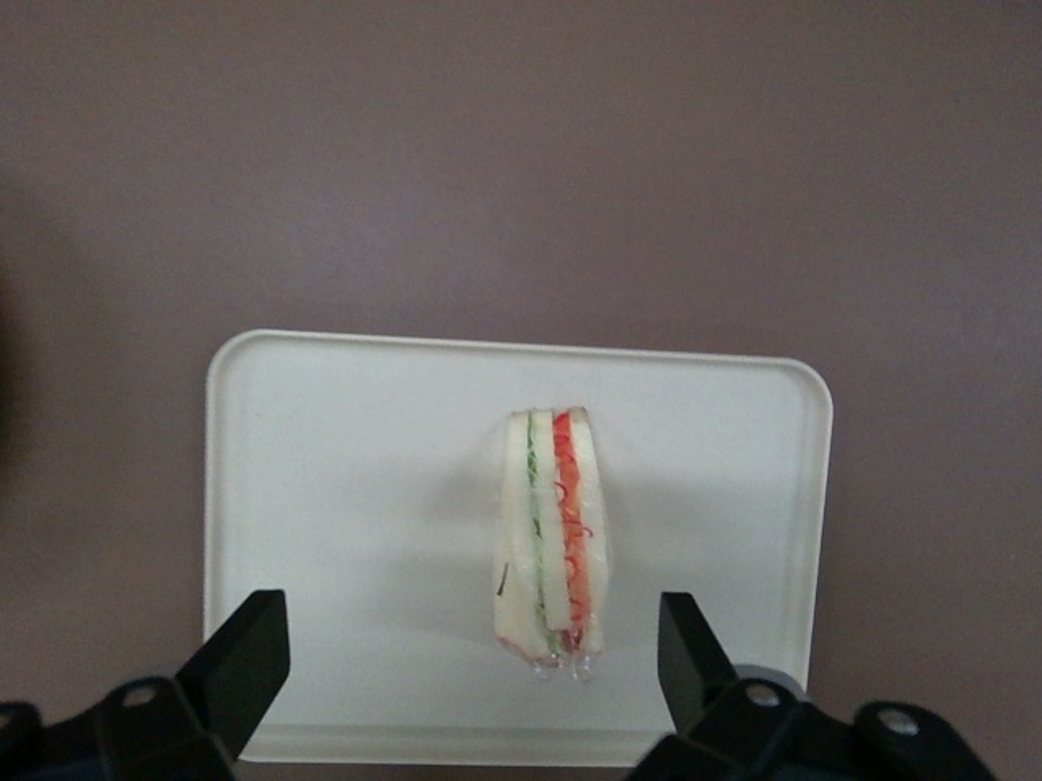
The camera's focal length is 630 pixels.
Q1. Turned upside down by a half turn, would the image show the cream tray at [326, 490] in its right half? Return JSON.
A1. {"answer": "yes"}

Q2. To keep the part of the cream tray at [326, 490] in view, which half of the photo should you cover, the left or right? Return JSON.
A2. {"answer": "right"}

